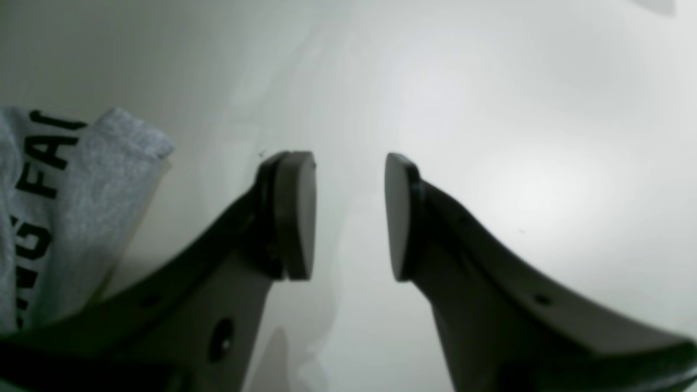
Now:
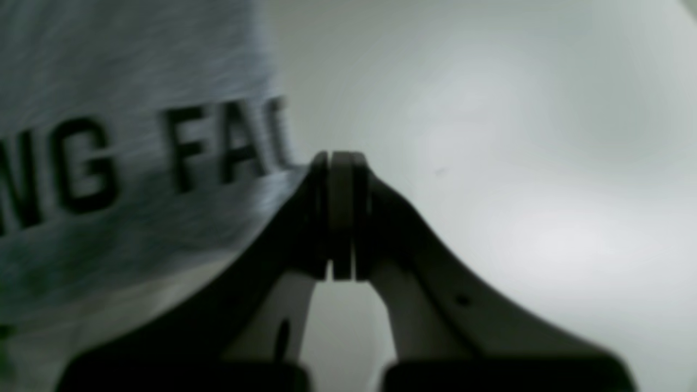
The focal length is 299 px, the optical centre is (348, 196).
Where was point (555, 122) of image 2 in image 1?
[351, 94]
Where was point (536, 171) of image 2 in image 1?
[343, 134]
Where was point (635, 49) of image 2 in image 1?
[410, 20]
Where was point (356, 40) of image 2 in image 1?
[175, 80]
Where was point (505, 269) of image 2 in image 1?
[331, 214]
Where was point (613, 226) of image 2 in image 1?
[420, 158]
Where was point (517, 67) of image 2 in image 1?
[309, 63]
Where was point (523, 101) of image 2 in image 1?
[320, 86]
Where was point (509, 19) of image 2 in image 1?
[295, 30]
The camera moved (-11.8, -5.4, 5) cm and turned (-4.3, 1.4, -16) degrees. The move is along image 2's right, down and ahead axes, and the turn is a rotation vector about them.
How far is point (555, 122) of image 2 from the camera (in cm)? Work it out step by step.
Match in image 1: (351, 94)
Lens distortion: small
Corrected for the turn = (351, 94) rotated by (4.3, -1.4, 16) degrees = (376, 73)
Parallax in x = 376 − 555 = -179 px
Pixels from centre = 376 − 348 = 28 px
Depth = (focal length × move right − pixels from centre × move ahead) ÷ parallax = (299 × (-11.8) − 28 × 5) ÷ (-179) = (-3528.2 − 140) ÷ (-179) = -3668.2 ÷ (-179) = 20.5 cm
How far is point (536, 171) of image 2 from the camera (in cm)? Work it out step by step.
Match in image 1: (343, 134)
Lens distortion: small
Corrected for the turn = (343, 134) rotated by (4.3, -1.4, 16) degrees = (356, 110)
Parallax in x = 356 − 536 = -180 px
Pixels from centre = 356 − 348 = 8 px
Depth = (focal length × move right − pixels from centre × move ahead) ÷ parallax = (299 × (-11.8) − 8 × 5) ÷ (-180) = (-3528.2 − 40) ÷ (-180) = -3568.2 ÷ (-180) = 19.8 cm
